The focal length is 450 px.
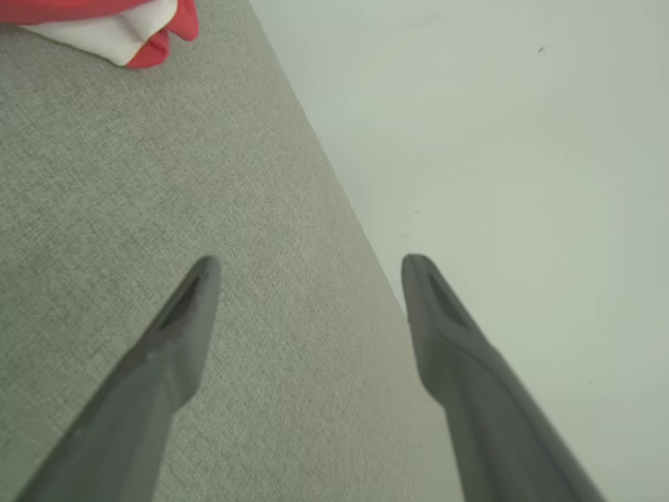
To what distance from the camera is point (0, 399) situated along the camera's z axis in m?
0.123

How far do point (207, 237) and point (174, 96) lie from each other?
0.079 meters

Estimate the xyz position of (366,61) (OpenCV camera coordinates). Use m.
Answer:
(0.040, -0.243, 0.572)

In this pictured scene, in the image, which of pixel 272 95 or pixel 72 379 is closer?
pixel 72 379

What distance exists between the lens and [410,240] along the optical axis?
692 millimetres

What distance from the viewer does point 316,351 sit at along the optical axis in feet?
0.934

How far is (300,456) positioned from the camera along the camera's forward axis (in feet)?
0.790

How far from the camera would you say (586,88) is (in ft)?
1.813

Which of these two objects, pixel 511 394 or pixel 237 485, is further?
pixel 237 485

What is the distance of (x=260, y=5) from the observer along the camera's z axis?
55.0 cm

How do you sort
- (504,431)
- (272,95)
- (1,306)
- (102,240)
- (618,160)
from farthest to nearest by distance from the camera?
1. (618,160)
2. (272,95)
3. (102,240)
4. (1,306)
5. (504,431)

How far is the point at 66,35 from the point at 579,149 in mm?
602

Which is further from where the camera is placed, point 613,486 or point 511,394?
point 613,486

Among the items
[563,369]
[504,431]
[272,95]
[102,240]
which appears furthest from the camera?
[563,369]

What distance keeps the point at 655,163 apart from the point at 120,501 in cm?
69.8

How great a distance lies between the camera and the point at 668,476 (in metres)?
0.817

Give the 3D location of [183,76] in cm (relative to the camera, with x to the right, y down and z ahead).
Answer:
(-8.5, -9.8, 24.2)

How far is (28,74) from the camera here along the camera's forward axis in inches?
6.15

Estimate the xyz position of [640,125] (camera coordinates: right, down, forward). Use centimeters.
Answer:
(37.8, -15.6, 56.2)

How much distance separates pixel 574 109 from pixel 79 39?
57.2 cm

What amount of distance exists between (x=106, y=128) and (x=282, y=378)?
6.08 inches

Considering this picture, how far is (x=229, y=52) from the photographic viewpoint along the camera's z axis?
30.6cm

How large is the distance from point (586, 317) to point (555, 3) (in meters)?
0.453
